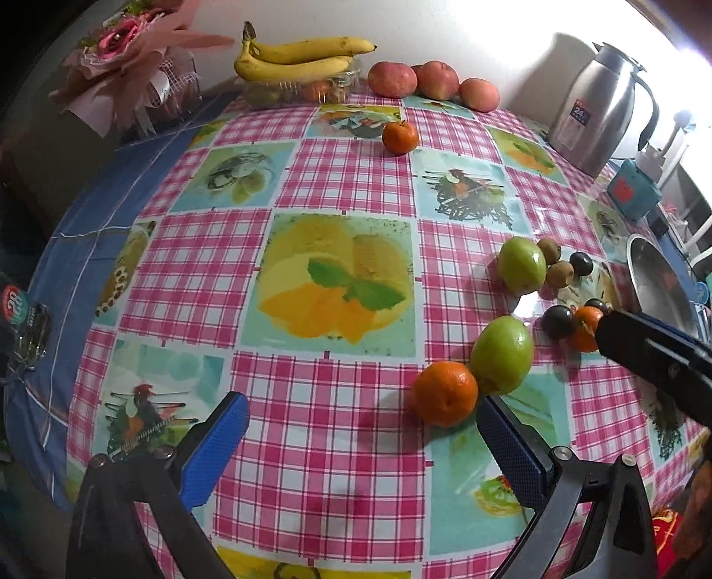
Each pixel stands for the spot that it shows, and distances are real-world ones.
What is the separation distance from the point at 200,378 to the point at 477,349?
0.571 feet

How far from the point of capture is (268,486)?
0.127 m

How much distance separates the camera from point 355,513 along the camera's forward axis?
0.121m

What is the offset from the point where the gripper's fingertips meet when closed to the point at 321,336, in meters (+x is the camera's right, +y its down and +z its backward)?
(-0.025, -0.020, -0.041)

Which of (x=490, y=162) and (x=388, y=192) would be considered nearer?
(x=388, y=192)

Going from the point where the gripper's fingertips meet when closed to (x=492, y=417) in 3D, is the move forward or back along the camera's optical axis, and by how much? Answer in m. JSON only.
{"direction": "back", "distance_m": 0.042}

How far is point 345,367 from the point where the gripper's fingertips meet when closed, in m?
0.034

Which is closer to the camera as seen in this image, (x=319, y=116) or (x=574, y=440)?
(x=574, y=440)

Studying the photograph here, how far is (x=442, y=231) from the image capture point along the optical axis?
0.215 metres

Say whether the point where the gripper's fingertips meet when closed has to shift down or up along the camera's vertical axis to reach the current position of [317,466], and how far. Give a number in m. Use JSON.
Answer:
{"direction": "down", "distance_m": 0.050}

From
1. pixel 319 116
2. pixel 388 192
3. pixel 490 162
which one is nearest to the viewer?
pixel 388 192

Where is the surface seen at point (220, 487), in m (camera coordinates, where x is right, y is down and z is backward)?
(-0.083, 0.103, -0.123)

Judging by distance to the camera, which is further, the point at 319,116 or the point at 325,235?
the point at 319,116

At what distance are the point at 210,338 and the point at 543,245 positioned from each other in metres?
0.275

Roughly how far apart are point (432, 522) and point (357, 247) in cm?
19.3

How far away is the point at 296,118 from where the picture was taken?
288mm

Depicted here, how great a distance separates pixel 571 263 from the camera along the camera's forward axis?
204mm

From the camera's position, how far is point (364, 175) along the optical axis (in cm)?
24.0

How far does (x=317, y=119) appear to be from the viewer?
28.7 cm

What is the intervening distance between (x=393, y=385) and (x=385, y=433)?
2.9cm

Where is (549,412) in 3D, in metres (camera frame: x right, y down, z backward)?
(0.136, 0.071, -0.153)

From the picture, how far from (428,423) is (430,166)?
9.78 inches

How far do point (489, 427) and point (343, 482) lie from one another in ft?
0.284

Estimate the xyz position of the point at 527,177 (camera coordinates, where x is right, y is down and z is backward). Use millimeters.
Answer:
(211, -172, -267)

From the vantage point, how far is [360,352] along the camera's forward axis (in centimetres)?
16.8

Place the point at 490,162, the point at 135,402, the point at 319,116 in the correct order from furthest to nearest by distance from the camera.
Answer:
the point at 319,116
the point at 490,162
the point at 135,402

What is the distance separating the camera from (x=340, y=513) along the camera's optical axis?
121 millimetres
